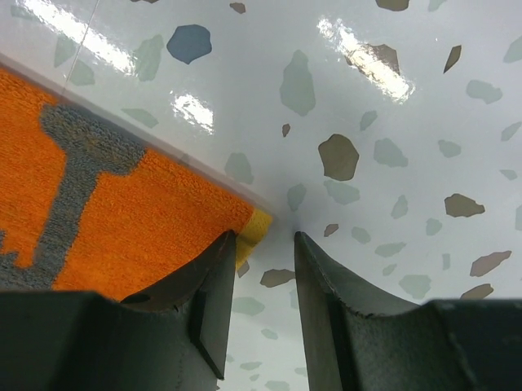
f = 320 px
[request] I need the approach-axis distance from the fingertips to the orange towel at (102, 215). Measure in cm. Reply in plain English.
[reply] The fingertips would draw even with the orange towel at (102, 215) after a forward move of 0.5 centimetres.
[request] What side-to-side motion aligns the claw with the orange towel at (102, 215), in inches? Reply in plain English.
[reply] Taken left-right from the claw, the orange towel at (102, 215) is located 2.9 inches to the left.
